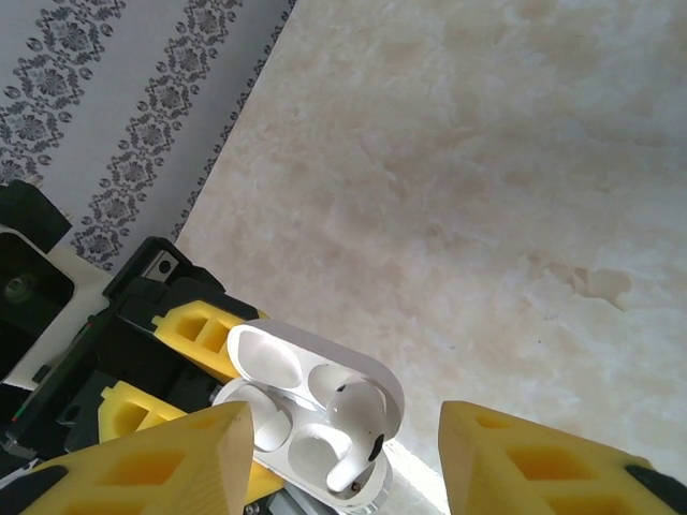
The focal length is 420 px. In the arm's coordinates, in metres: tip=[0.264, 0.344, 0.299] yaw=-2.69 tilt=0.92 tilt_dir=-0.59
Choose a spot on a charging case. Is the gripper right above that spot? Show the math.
Charging case: at (296, 367)
Spot straight below the gripper: (385, 418)
Offset right in the image ≈ -0.028 m
Offset up in the image ≈ 0.014 m
Image right, in the arm's axes = (cos(yaw), sin(yaw)) = (cos(-2.69), sin(-2.69)) = (-0.900, -0.436)
Image up, in the arm's axes = (-sin(yaw), cos(yaw)) = (0.436, -0.900)
Move = offset right * image right + offset up * image up = -0.028 * (-0.900, -0.436) + 0.014 * (0.436, -0.900) = (0.031, 0.000) m
Goal = tip + move = (0.264, 0.344) + (0.031, 0.000) = (0.295, 0.344) m
Distance to move = sqrt(0.031^2 + 0.000^2) = 0.031 m
Lined up (within 0.02 m)? 0.031 >= 0.02, so no
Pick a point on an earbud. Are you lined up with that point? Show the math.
Earbud: at (356, 405)
Spot straight below the gripper: (385, 418)
Offset right in the image ≈ -0.006 m
Offset up in the image ≈ 0.004 m
Image right, in the arm's axes = (cos(yaw), sin(yaw)) = (cos(-2.69), sin(-2.69)) = (-0.900, -0.436)
Image up, in the arm's axes = (-sin(yaw), cos(yaw)) = (0.436, -0.900)
Move = offset right * image right + offset up * image up = -0.006 * (-0.900, -0.436) + 0.004 * (0.436, -0.900) = (0.007, -0.001) m
Goal = tip + move = (0.264, 0.344) + (0.007, -0.001) = (0.271, 0.343) m
Distance to move = sqrt(0.007^2 + (-0.001)^2) = 0.007 m
Lined up (within 0.02 m)? 0.007 < 0.02, so yes
